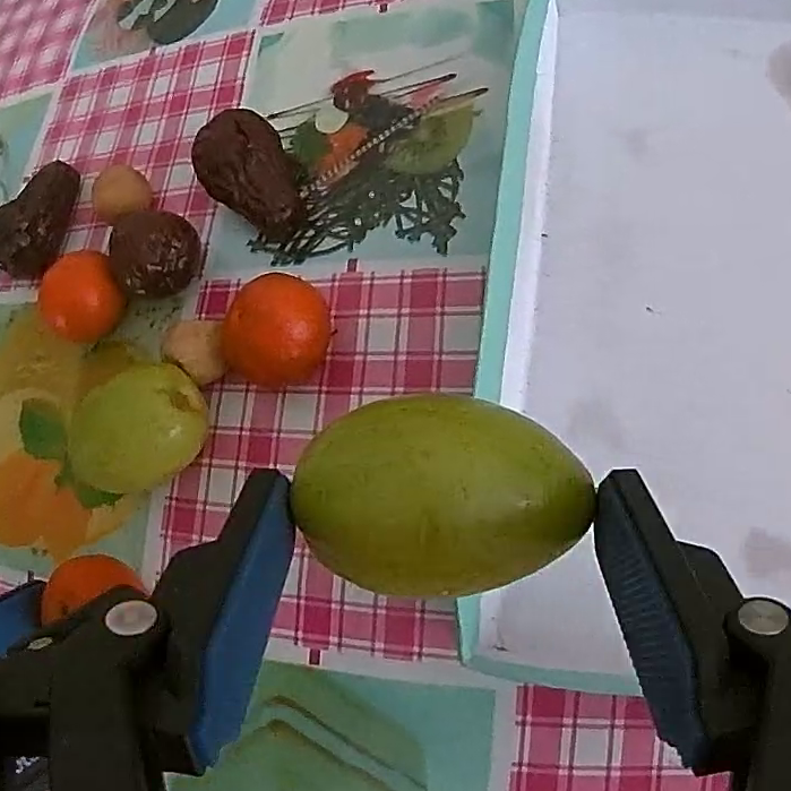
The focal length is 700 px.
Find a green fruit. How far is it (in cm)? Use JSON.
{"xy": [431, 491], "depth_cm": 11.1}
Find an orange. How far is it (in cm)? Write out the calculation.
Location: (274, 328)
Endpoints: (255, 382), (299, 278)
Size in the image = √((299 - 255)² + (382 - 278)²) = 113 px
Real size ≈ 3.5 cm
Distance from the camera = focal length · real size / size in the image = 700 · 3.5 / 113 = 21.7 cm
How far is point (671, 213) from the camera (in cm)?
21.0
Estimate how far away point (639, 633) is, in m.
0.090
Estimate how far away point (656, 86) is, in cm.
22.8
